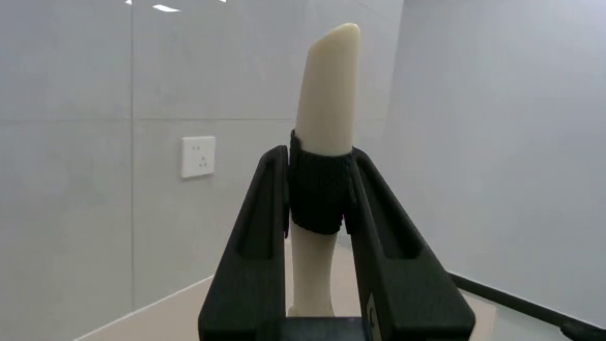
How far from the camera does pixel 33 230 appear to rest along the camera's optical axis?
49.2cm

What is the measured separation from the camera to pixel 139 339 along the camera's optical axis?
615mm

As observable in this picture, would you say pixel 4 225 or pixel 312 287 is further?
pixel 4 225

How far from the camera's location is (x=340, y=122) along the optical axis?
0.343 ft

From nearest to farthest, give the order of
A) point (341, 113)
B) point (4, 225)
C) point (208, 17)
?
point (341, 113), point (4, 225), point (208, 17)

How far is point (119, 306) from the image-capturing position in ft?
2.14

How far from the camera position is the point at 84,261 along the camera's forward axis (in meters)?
0.57

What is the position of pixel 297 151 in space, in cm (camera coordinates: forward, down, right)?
(10.8, -0.6, -0.2)

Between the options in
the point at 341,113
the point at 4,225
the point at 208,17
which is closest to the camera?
the point at 341,113

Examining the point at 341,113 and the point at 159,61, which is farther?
the point at 159,61

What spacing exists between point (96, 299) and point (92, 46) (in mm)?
447

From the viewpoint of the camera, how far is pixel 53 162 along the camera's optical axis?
0.48m

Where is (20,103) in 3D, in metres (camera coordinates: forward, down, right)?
(0.430, -0.089, -0.373)

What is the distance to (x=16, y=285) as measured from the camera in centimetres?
49.1

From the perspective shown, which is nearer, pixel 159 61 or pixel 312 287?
pixel 312 287

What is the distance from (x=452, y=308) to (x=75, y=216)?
62.3cm

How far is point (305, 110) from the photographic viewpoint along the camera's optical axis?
10.7cm

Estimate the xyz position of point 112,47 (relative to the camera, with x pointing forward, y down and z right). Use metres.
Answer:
(0.506, -0.188, -0.291)

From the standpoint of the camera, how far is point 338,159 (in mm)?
105

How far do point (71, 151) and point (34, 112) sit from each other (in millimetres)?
76

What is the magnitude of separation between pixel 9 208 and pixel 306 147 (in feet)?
1.79

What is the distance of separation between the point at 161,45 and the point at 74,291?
456mm

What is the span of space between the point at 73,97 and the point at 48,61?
56 millimetres
